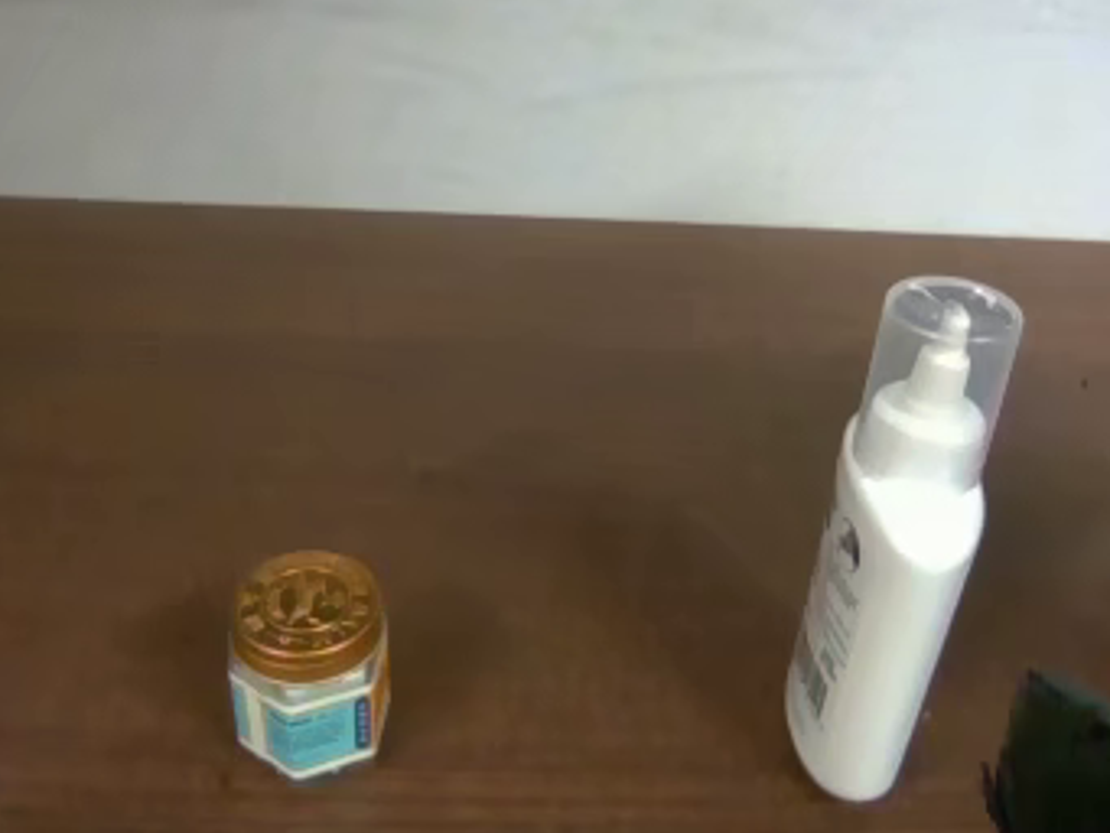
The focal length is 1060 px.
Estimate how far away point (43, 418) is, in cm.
43.8
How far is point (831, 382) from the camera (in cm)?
47.9
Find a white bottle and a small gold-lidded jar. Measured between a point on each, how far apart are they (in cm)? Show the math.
White bottle: at (909, 509), depth ≈ 23.8 cm
Small gold-lidded jar: at (310, 688), depth ≈ 26.7 cm
Difference in the image plane ≈ 14.9 cm
Depth difference = 26.7 - 23.8 = 2.9 cm
Distance = √(difference in the image plane² + depth difference²) = √(14.9² + 2.9²) = 15.2 cm
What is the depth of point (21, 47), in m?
0.60
